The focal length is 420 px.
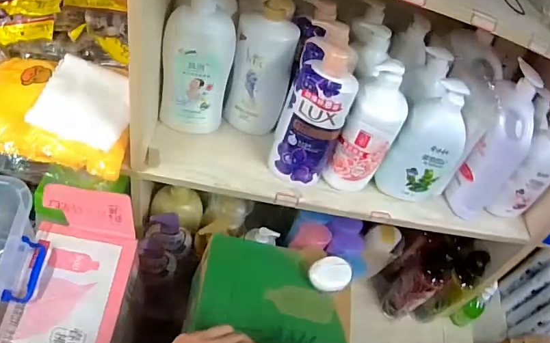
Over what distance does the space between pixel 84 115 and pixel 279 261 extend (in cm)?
36.6

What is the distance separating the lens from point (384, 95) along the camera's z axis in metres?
0.59

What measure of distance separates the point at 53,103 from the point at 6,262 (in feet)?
0.84

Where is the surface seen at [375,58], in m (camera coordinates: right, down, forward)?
(0.166, -0.172, 0.641)

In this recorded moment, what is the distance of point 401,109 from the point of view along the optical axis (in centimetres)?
60.6

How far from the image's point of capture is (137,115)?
0.54 metres

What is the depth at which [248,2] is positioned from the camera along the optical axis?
640 mm

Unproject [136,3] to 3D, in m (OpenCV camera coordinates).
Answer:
(-0.142, -0.183, 0.411)

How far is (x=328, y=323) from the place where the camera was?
0.56m

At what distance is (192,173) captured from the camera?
0.65 metres

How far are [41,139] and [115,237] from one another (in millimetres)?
188

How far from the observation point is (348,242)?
0.84 metres

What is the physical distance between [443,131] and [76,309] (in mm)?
599

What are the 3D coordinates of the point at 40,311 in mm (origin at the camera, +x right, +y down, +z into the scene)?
(-317, 206, 506)

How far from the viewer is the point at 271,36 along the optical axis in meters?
0.59

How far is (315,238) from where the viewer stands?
33.39 inches
